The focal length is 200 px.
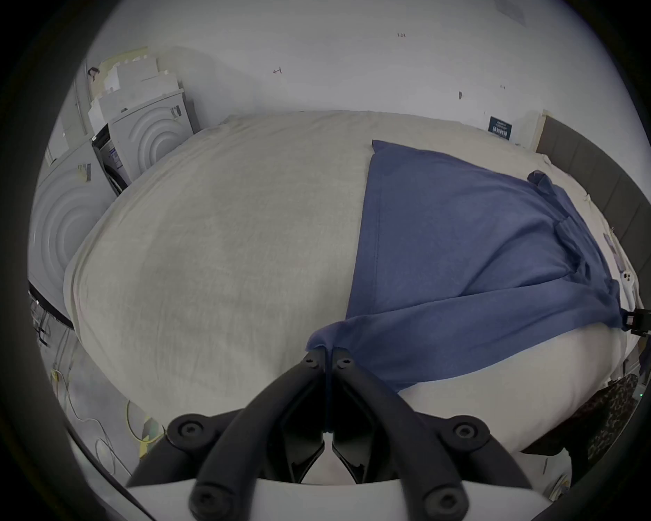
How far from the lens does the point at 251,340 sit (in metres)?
0.14

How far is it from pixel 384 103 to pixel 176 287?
3.759ft

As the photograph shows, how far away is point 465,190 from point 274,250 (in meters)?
0.28

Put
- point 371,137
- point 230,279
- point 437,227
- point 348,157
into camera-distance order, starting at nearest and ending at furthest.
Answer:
point 230,279 < point 437,227 < point 348,157 < point 371,137

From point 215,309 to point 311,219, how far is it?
0.14 m

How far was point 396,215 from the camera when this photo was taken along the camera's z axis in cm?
21.4

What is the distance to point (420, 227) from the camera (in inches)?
7.78

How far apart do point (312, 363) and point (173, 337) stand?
0.14 metres

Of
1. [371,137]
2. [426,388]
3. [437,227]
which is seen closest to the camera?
[426,388]

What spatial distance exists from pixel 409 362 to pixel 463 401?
5.8 centimetres

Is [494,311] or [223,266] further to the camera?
[223,266]

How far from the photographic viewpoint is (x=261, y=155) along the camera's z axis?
0.37 metres

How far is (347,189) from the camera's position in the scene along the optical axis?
257 mm

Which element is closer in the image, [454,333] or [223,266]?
[454,333]

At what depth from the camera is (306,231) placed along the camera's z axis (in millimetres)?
210

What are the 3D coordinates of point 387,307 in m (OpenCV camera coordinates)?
(0.047, 0.036, 0.142)

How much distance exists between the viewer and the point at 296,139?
0.42 metres

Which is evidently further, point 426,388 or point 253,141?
point 253,141

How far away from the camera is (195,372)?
0.12m

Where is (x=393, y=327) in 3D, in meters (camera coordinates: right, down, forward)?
(0.048, 0.047, 0.128)

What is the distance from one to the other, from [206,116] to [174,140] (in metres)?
0.32

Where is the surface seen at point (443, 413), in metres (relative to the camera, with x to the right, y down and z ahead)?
(0.082, 0.107, 0.094)

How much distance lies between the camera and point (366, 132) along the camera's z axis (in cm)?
43.8
